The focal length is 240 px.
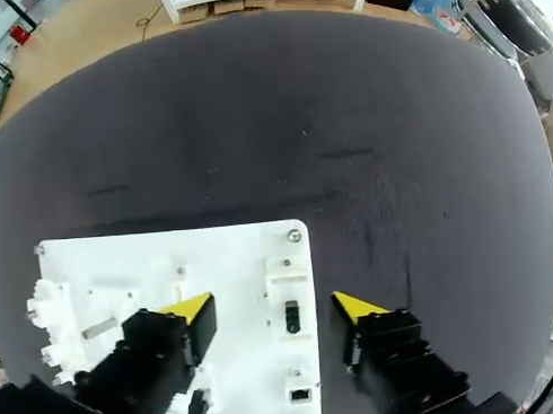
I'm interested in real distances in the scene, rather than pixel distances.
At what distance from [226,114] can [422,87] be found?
0.20m

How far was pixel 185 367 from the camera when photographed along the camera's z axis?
72 mm

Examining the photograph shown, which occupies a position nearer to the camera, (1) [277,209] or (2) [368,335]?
(2) [368,335]

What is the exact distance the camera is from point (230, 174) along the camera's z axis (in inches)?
7.13

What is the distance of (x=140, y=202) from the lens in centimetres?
17.9

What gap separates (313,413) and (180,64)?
351mm

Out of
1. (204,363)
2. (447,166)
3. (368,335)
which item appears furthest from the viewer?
(447,166)

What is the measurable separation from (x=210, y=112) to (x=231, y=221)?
9.5cm

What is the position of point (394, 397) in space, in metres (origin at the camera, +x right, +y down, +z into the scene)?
(0.032, 0.053, 0.044)

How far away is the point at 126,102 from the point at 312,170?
0.20 metres

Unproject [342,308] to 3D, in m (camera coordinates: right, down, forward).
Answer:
(0.028, 0.043, 0.093)

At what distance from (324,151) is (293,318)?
4.90 inches

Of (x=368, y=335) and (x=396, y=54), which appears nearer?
(x=368, y=335)

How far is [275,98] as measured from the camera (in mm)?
187

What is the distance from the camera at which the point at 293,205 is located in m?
0.18

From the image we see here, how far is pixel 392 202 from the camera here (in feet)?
0.58

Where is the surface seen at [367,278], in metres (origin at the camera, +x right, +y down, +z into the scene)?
(0.071, 0.056, 0.172)

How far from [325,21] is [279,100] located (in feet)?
0.41

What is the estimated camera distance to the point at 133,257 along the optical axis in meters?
0.17

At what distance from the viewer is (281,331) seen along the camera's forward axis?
0.14m

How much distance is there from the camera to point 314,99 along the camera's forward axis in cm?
18.7

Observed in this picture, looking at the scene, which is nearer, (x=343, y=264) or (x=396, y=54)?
(x=343, y=264)

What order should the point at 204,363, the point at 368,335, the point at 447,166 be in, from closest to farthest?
the point at 368,335 < the point at 204,363 < the point at 447,166
